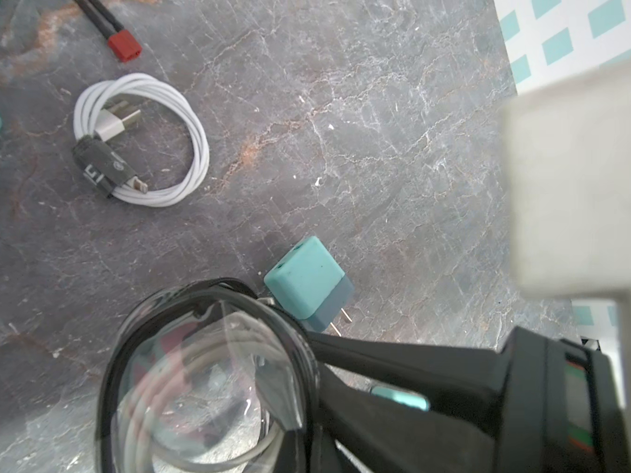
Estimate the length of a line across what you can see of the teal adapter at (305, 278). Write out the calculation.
Actual size ≈ 4.8 cm
Edges: (284, 256), (338, 312)
Size in pixels = √((338 - 284)² + (312 - 256)²) = 78 px
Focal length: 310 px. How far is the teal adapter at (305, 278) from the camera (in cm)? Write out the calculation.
Distance from the camera = focal length × actual size / size in pixels = 310 × 4.8 / 78 = 19.1 cm
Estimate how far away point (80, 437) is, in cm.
14.9
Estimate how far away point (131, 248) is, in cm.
16.9
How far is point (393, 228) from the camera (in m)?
0.275
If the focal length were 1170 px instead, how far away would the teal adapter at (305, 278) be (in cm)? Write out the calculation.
Distance from the camera = focal length × actual size / size in pixels = 1170 × 4.8 / 78 = 72.0 cm
